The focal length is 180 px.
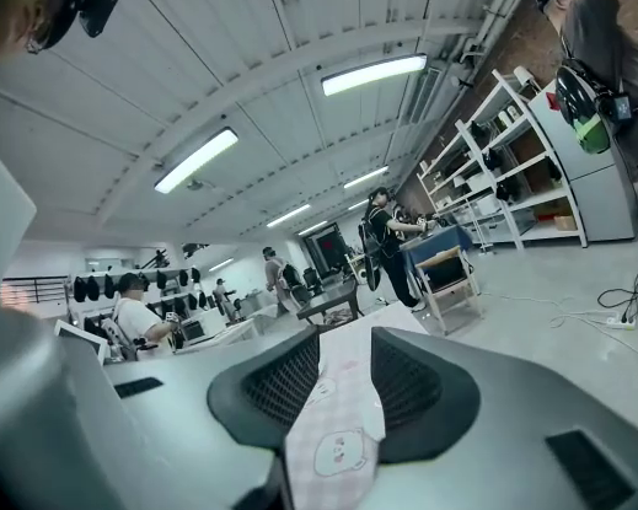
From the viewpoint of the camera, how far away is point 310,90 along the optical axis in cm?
183.8

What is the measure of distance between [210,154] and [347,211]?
3.87 meters

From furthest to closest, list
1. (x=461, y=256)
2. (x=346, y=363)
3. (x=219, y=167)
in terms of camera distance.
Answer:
(x=219, y=167)
(x=461, y=256)
(x=346, y=363)

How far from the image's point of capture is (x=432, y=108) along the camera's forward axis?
8.042 feet

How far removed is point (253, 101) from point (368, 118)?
80.91 inches

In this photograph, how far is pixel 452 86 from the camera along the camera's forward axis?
6.217 feet

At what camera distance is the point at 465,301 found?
1.73 metres

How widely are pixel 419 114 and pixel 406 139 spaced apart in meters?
1.29

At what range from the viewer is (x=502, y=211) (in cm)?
190.4

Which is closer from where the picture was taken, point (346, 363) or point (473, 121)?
point (346, 363)

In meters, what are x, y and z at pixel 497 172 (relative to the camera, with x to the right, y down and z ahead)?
(2.574, -1.162, 1.842)

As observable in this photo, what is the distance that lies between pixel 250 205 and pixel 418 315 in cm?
412.1

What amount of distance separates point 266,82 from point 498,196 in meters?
3.17

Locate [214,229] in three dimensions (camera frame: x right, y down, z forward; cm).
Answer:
(-275.8, -63.7, 460.6)

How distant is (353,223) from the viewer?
5.12m

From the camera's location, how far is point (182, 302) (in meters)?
2.62

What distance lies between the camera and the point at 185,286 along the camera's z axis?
9.305 ft

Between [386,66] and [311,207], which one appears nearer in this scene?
[386,66]

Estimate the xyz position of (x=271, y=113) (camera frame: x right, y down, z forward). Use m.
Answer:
(-0.666, -1.810, 2.017)

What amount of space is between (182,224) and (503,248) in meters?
6.25

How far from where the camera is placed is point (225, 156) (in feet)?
8.03

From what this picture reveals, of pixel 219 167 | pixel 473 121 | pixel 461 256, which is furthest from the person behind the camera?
pixel 219 167

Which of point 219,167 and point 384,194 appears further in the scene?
point 219,167
